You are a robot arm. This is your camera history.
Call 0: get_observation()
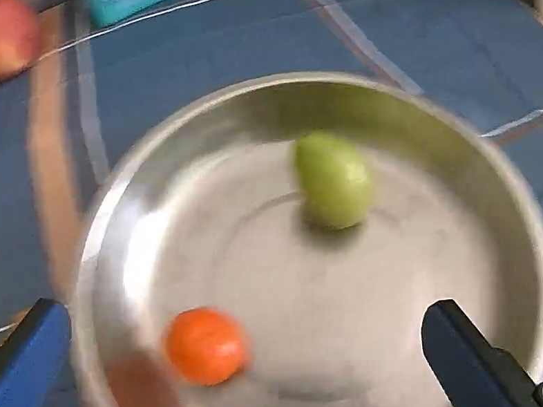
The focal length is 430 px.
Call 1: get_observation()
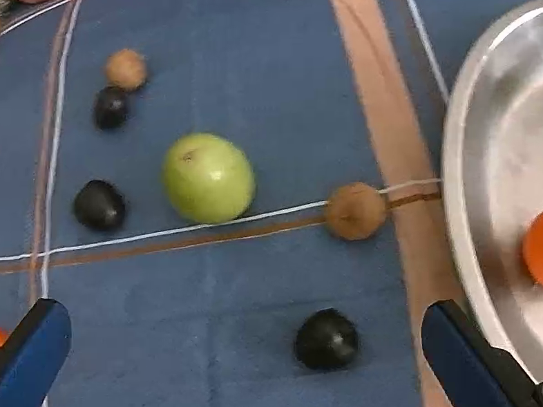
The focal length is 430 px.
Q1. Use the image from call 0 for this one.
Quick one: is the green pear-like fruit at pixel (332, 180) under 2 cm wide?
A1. no

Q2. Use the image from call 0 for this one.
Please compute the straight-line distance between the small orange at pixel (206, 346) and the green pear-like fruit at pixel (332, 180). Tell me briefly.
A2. About 9.9 cm apart.

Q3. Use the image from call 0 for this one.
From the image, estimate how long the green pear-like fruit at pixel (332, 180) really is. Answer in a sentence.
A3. I'd put the green pear-like fruit at pixel (332, 180) at 5.4 cm.

